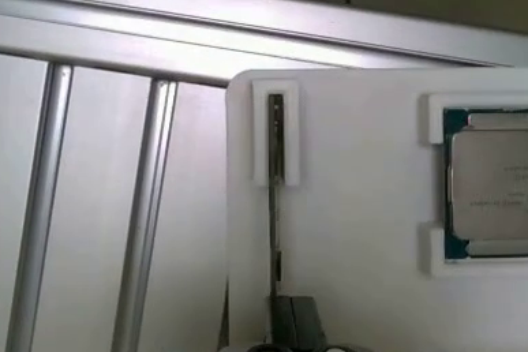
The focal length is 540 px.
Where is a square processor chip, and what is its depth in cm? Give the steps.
Location: (508, 157)
Edge pixels: (507, 110), (509, 255)
Size in pixels = √((509 − 507)² + (255 − 110)²) = 145 px
True size ≈ 5.0 cm
Distance from the camera = focal length × true size / size in pixels = 540 × 5.0 / 145 = 18.6 cm
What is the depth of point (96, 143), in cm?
20.3
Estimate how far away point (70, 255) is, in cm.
20.2
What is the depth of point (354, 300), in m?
0.196
